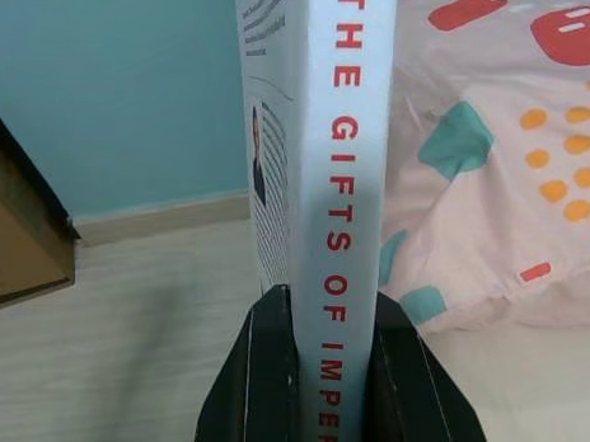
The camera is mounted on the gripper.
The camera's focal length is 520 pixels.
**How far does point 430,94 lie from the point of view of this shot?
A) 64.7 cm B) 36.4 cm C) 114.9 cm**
B) 36.4 cm

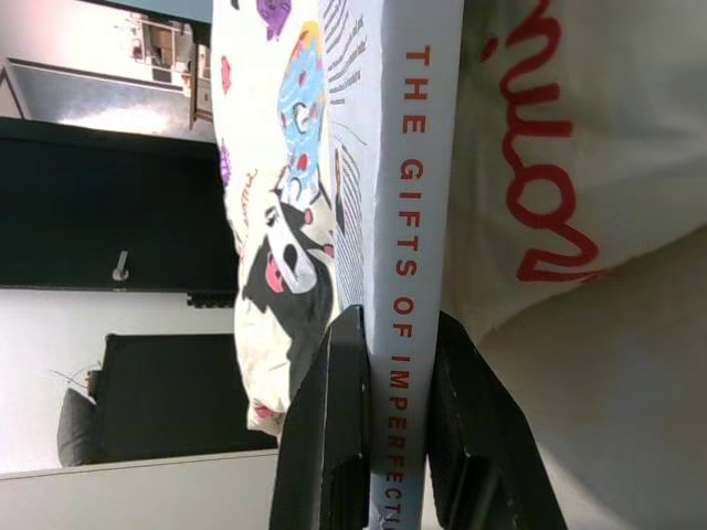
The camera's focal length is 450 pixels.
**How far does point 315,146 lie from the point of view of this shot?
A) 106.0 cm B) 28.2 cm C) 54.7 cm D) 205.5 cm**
B) 28.2 cm

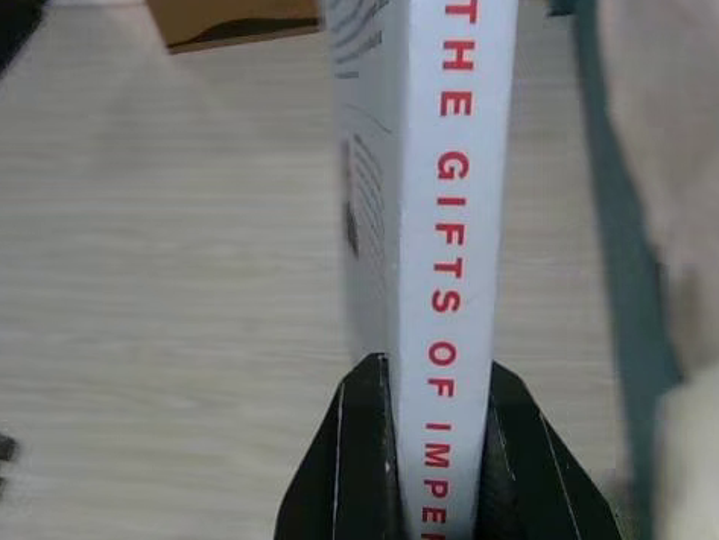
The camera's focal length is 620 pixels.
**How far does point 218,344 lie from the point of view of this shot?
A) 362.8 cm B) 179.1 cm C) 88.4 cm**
C) 88.4 cm

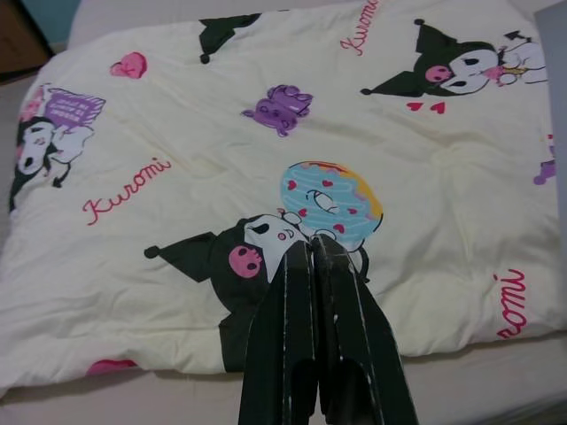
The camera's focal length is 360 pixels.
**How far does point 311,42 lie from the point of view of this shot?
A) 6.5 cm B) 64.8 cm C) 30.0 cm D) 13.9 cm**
B) 64.8 cm

